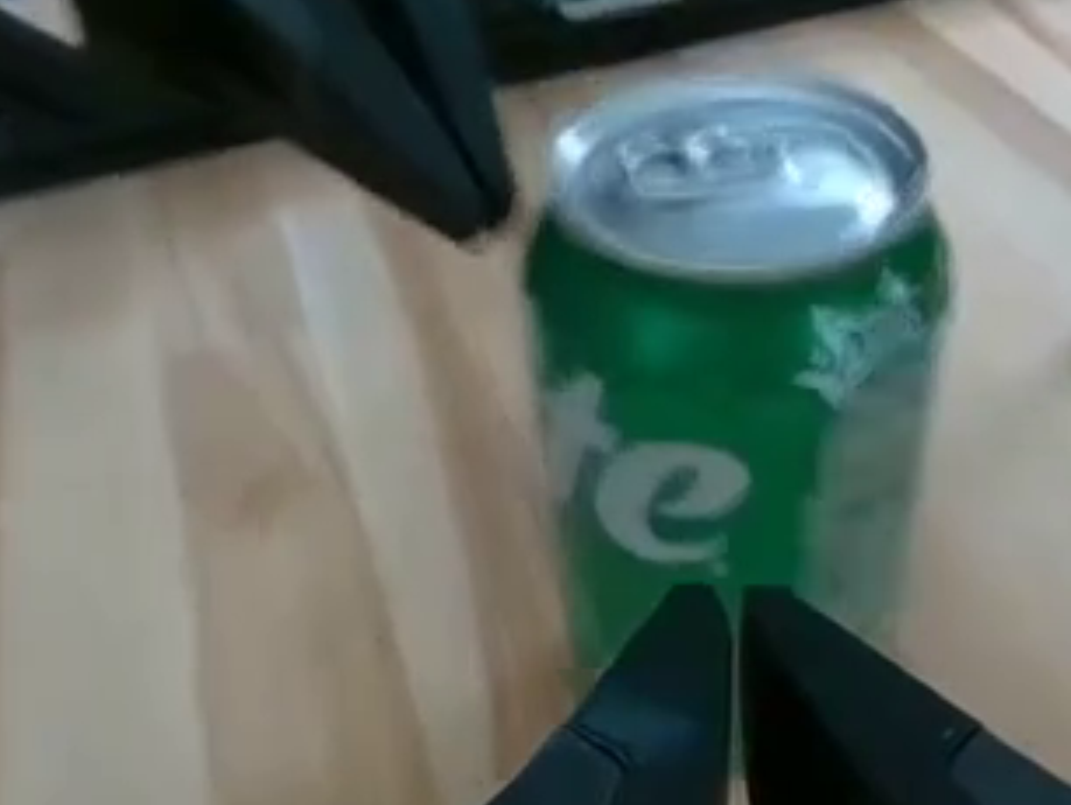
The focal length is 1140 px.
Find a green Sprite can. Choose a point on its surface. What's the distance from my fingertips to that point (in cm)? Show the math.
Where the fingertips would meet: pixel (754, 643), depth: about 10.9 cm
Green Sprite can: pixel (740, 246), depth: about 14.8 cm
Forward = object depth - fingertip depth = 14.8 - 10.9 = 3.9 cm
Right of the fingertips: about 0.2 cm
Down from the fingertips: about -4.5 cm
Straight-line distance = sqrt(forward^2 + right^2 + down^2) = sqrt(3.9^2 + 0.2^2 + (-4.5)^2) = 6.0 cm
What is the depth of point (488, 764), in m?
0.23
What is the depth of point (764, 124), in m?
0.17
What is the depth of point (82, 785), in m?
0.23
